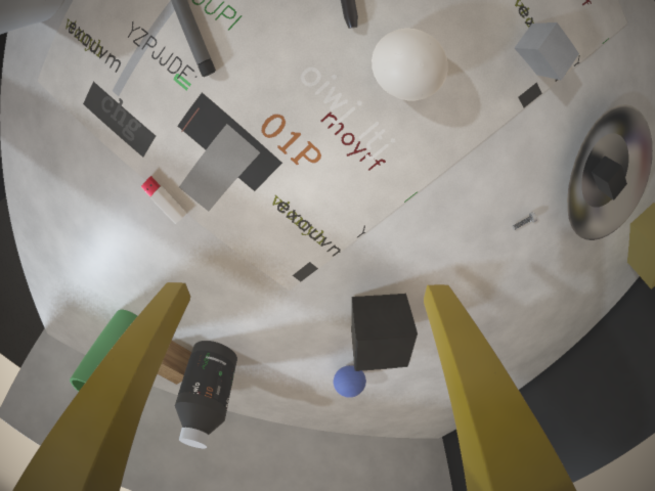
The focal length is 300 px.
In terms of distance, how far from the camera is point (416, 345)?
322mm

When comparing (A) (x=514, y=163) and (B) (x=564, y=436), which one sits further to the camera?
(B) (x=564, y=436)

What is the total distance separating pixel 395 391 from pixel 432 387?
0.058 m

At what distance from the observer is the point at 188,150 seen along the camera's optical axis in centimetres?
18.9

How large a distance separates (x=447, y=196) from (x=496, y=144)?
57mm

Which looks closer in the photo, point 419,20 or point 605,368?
point 419,20

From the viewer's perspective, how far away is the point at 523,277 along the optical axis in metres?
0.266

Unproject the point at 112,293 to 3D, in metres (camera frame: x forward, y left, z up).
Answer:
(0.274, 0.248, -0.055)

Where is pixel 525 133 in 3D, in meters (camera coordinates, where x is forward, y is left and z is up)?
(0.181, -0.153, 0.086)

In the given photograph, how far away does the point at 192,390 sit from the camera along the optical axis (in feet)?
0.849

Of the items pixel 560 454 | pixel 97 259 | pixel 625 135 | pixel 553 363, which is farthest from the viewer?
pixel 553 363

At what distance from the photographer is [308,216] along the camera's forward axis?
222mm

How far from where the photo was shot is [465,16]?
0.136 meters

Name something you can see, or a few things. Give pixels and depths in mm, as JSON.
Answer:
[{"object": "block", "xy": [382, 331], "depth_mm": 234}, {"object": "bolt", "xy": [525, 221], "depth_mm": 219}, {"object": "plug", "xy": [164, 199], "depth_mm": 202}, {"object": "pen", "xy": [193, 37], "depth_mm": 136}, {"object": "ball", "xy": [409, 64], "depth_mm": 124}, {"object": "bottle", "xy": [205, 392], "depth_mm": 261}]

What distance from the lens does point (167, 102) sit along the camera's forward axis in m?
0.167

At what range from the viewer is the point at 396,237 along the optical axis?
9.27 inches

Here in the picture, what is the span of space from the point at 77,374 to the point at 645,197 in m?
0.661

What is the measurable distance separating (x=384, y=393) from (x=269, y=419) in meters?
0.215
